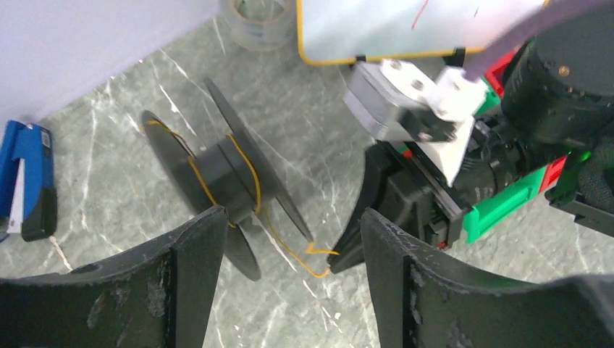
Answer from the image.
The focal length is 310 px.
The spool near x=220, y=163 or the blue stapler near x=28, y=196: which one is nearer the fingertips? the spool
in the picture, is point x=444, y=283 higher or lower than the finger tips lower
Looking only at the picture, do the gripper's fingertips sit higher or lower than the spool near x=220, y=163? lower
